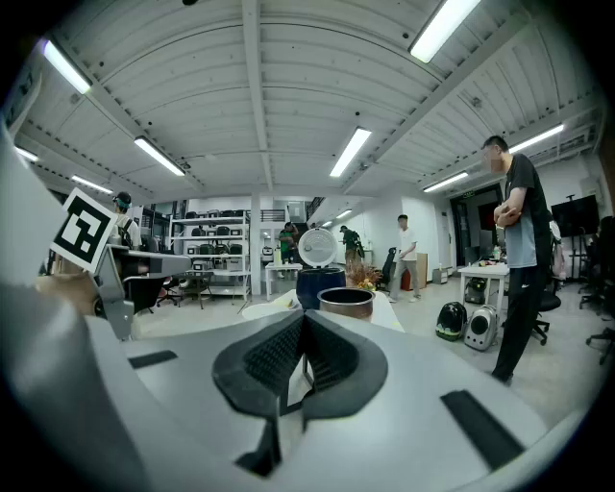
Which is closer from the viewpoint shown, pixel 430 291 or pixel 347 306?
pixel 347 306

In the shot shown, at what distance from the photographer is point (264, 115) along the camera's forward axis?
1558 millimetres

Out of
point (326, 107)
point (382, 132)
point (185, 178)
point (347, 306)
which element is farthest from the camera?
point (185, 178)

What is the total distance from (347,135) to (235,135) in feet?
5.79

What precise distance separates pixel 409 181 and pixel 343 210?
2467mm

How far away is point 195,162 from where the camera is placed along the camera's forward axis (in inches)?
90.67

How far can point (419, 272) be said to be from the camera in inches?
117.45

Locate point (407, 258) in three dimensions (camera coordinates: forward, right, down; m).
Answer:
(2.381, 1.900, 0.324)

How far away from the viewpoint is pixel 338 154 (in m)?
2.43

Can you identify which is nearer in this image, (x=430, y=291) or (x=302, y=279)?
(x=302, y=279)

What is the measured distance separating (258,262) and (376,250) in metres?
3.52

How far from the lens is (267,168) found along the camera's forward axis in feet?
8.72

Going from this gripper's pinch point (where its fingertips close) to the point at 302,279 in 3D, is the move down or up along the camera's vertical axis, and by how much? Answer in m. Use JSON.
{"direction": "down", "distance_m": 0.146}

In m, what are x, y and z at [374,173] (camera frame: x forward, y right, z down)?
(3.113, 1.630, -1.617)

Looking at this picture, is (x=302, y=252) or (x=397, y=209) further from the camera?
(x=397, y=209)

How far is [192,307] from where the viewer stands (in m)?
2.21

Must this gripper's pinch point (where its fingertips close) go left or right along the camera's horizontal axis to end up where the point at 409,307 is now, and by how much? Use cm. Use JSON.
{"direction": "right", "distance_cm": 186.9}

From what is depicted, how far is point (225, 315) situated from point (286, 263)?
1.73 m

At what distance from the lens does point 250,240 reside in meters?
3.49

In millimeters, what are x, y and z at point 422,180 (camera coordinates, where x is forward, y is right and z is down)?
(3166, 3166, -1656)

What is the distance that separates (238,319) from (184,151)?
10.065ft

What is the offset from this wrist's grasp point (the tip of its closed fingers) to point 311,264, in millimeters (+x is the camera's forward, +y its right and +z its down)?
(849, 43, 107)

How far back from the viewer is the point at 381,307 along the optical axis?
693 mm

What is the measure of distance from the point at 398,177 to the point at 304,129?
2.72 m

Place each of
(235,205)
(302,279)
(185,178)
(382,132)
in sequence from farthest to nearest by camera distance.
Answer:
(235,205) > (185,178) > (382,132) > (302,279)

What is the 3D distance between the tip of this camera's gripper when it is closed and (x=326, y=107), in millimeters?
2235

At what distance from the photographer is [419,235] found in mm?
3265
